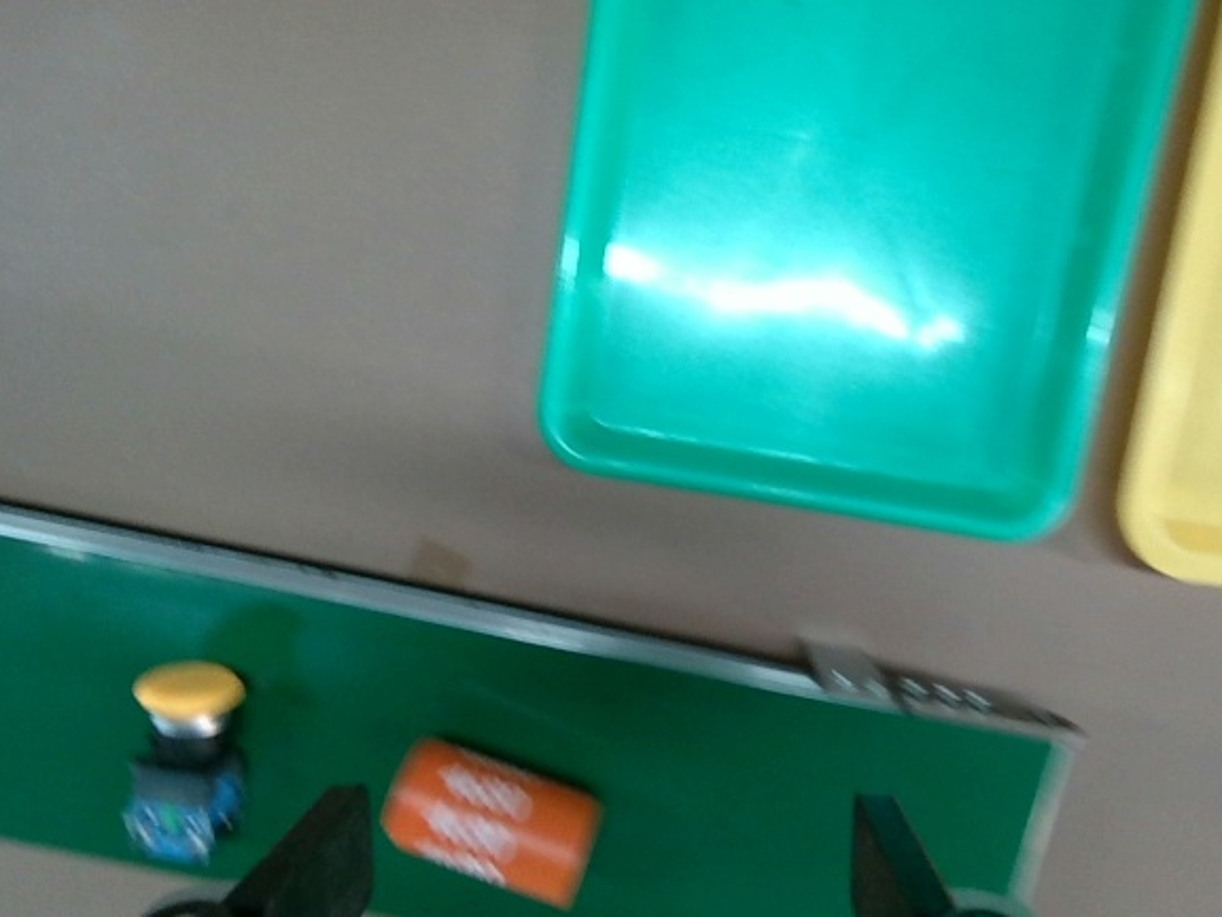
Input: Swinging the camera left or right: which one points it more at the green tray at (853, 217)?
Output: right
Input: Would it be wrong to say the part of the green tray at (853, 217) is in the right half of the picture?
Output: no
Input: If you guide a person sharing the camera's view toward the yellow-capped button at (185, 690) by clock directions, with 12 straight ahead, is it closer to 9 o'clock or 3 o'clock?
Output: 9 o'clock
